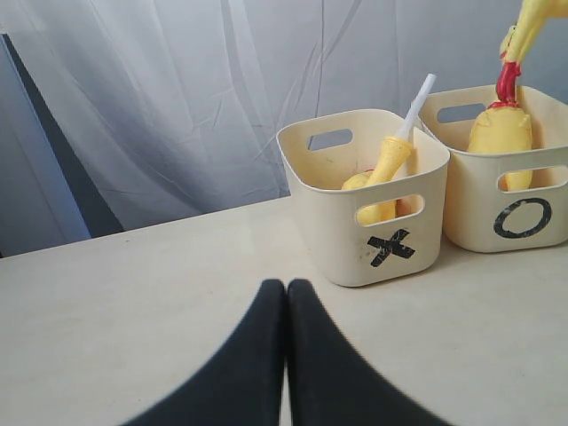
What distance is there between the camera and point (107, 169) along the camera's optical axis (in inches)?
38.54

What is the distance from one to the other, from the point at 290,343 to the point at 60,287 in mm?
647

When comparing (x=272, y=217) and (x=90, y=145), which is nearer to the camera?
(x=272, y=217)

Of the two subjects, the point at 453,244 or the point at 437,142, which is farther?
the point at 453,244

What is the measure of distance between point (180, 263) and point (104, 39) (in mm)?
454

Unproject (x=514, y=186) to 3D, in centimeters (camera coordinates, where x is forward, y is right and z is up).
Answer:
(52.3, 27.4, 0.8)

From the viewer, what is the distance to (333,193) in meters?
0.464

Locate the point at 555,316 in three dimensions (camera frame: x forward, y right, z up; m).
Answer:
(0.462, 0.285, -0.129)

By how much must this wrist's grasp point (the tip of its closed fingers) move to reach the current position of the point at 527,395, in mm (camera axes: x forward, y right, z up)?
(270, 214, -147)

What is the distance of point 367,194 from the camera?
46.4cm

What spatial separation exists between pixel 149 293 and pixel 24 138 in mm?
577

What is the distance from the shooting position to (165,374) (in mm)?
471

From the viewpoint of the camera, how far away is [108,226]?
3.499 feet

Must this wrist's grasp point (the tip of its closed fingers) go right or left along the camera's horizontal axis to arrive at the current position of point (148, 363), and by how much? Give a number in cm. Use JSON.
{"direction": "left", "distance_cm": 15.0}

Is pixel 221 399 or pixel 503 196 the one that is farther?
pixel 503 196

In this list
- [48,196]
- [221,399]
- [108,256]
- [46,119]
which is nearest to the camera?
[221,399]

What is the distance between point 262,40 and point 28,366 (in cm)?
61.1

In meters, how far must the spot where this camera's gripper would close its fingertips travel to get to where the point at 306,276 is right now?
0.464

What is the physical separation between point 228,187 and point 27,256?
1.302ft

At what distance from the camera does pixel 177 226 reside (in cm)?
74.5

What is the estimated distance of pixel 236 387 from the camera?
68 millimetres

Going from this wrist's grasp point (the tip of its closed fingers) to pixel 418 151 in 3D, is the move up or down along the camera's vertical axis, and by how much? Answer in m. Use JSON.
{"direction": "up", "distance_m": 0.087}

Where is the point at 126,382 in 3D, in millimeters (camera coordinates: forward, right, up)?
(470, -167, -201)

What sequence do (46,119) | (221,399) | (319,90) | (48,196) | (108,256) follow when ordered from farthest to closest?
1. (48,196)
2. (46,119)
3. (319,90)
4. (108,256)
5. (221,399)

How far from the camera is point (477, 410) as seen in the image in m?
0.384

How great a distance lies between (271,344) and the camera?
8.3 cm

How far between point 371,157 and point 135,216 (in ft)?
2.047
